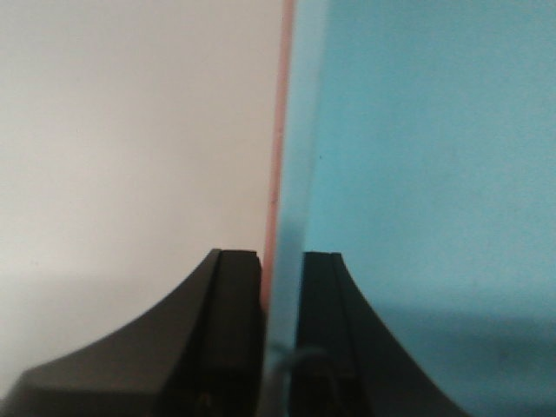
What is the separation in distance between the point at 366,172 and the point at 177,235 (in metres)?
0.101

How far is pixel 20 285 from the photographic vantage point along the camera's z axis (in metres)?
0.220

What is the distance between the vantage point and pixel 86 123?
211mm

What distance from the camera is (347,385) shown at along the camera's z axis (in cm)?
6.8

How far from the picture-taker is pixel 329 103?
19.0 centimetres

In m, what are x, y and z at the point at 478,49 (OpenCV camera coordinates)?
(0.085, -0.057, 0.178)

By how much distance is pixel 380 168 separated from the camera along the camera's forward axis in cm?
19.0

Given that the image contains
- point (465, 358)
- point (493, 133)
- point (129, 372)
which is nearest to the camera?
point (129, 372)

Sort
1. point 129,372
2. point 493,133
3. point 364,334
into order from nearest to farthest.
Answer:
point 129,372 → point 364,334 → point 493,133

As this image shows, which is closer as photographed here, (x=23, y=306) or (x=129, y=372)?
(x=129, y=372)

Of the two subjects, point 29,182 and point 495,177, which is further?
point 29,182

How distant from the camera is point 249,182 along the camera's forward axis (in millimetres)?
217

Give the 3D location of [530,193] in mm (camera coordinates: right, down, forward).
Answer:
(112, 2, 189)

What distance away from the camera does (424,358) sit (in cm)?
20.5

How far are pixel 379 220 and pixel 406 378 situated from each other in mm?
128

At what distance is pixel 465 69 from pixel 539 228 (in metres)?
0.077

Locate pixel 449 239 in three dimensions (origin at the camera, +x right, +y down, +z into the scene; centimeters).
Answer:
(8.0, 2.2, 19.3)

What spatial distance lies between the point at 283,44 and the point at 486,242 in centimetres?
12.7

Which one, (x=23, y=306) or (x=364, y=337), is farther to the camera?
(x=23, y=306)

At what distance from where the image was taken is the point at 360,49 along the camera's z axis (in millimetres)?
184

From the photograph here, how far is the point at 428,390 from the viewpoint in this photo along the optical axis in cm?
6.6

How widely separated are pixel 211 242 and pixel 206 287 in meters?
0.134

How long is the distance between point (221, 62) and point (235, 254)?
124mm
